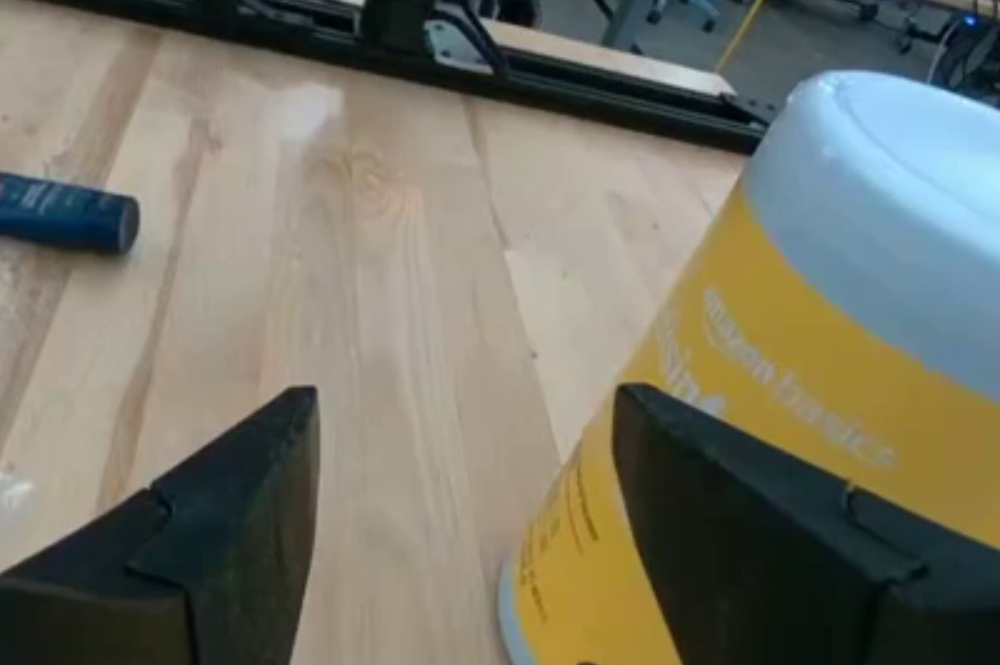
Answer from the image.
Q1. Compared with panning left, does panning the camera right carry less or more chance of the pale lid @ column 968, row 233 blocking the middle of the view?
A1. More.

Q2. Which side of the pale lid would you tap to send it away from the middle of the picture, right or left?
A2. Left.

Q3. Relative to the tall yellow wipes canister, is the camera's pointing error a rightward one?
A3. No.

